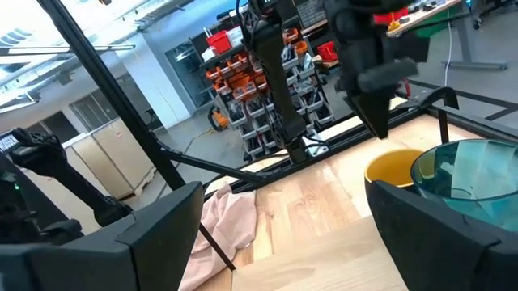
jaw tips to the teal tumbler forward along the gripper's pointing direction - 15.2 cm
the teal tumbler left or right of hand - right
